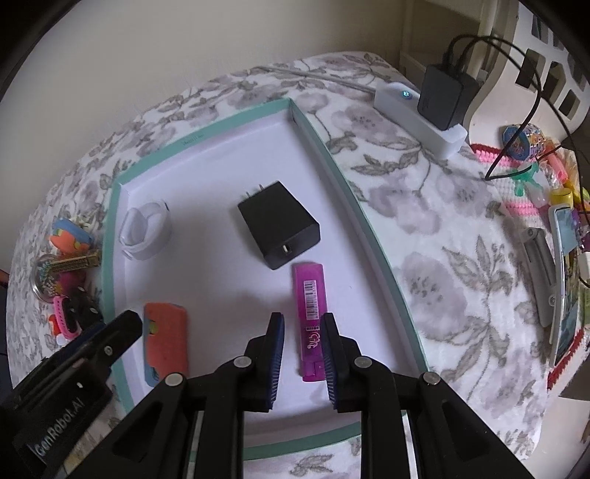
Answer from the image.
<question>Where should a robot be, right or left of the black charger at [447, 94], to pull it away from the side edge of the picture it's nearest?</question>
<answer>left</answer>
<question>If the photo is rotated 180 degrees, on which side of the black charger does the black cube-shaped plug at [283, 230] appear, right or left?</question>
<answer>right</answer>
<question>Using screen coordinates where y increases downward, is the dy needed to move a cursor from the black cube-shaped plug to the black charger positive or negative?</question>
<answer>negative</answer>
